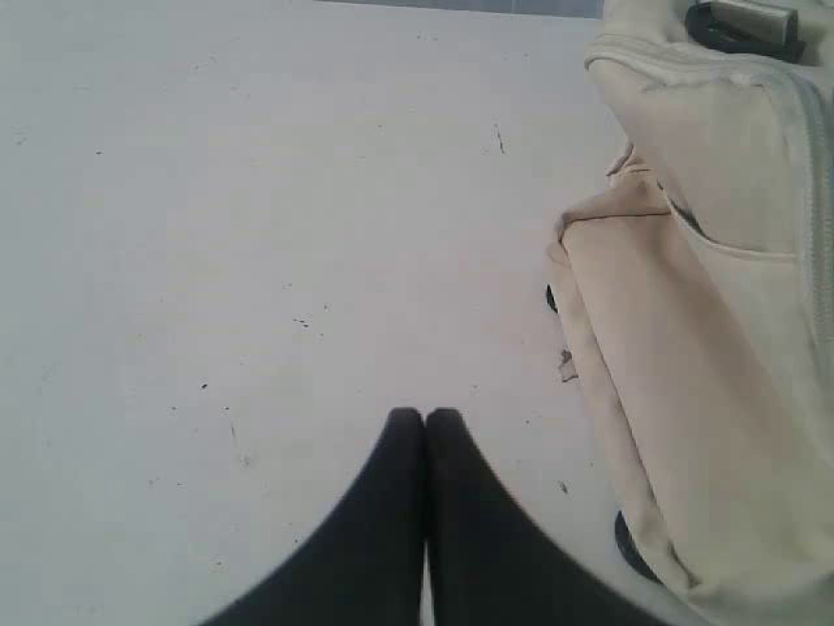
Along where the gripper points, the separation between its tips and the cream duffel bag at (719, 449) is 0.101 metres.
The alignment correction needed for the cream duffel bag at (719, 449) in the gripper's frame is 0.111 metres right and 0.069 metres down.
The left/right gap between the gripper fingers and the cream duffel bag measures 0.111 metres right.
